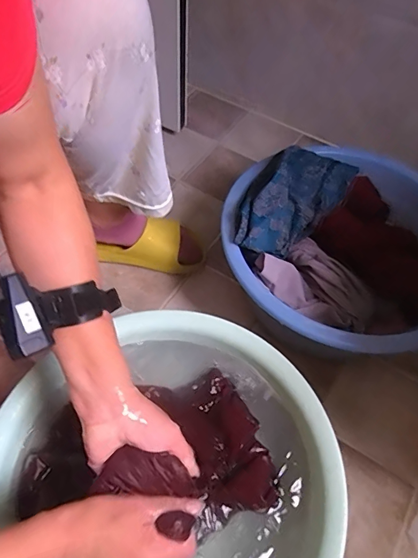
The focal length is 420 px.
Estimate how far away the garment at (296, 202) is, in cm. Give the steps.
Endpoints: (326, 157), (246, 250)
Physical span ≈ 17.8 cm
Apparent span = sqrt((326 - 246)^2 + (250 - 157)^2) = 123 px
Distance = focal length * physical span / apparent span = 420 * 17.8 / 123 = 60.8 cm
